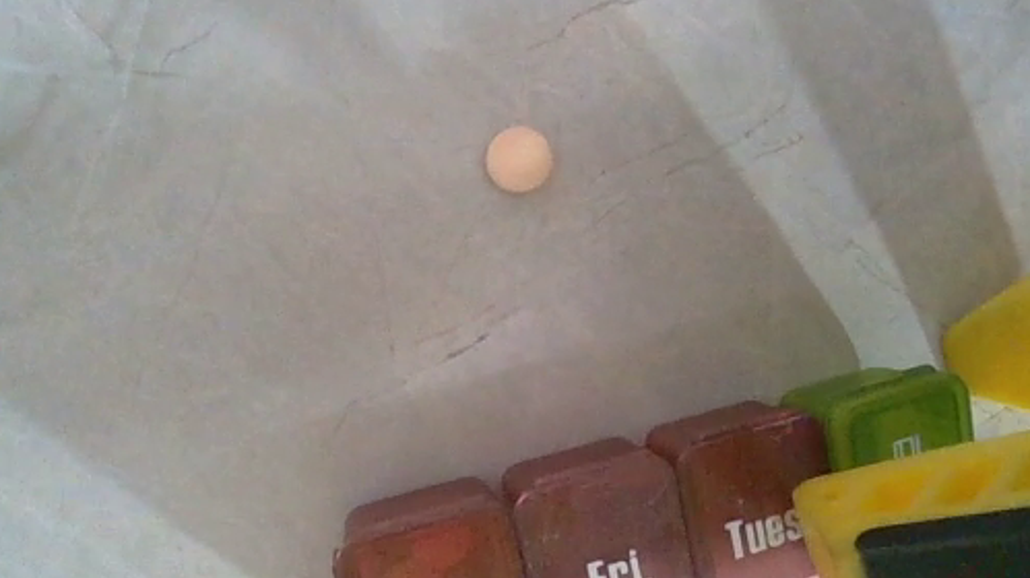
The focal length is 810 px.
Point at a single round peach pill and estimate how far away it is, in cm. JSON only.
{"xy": [521, 157], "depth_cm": 14.0}
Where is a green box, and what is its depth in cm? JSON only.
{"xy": [888, 418], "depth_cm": 14.3}
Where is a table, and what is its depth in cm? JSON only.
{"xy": [211, 329], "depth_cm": 13.4}
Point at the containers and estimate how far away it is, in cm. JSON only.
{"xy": [622, 564], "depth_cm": 13.4}
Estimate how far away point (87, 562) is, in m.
0.13
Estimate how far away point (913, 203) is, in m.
0.17
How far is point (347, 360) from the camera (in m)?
0.14
